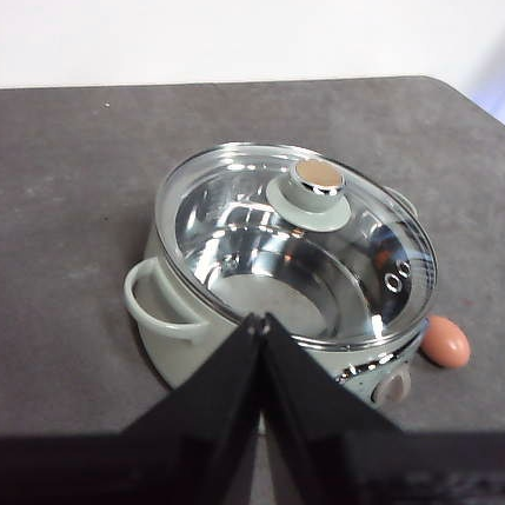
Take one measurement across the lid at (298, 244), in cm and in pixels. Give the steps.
True size ≈ 23.6 cm
Endpoints: (156, 195), (432, 291)
Apparent size = √((432 - 156)² + (291 - 195)²) = 292 px
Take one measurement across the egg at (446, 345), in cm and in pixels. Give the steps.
True size ≈ 4.8 cm
Endpoints: (440, 367), (454, 322)
Apparent size = √((454 - 440)² + (367 - 322)²) = 47 px
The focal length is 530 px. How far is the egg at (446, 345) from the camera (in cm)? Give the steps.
Depth = focal length × true size / apparent size = 530 × 4.8 / 47 = 54.1 cm
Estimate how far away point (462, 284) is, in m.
0.660
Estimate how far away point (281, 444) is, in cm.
9.4
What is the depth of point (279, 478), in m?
0.098
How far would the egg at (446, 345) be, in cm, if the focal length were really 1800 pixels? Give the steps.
Depth = focal length × true size / apparent size = 1800 × 4.8 / 47 = 183.8 cm
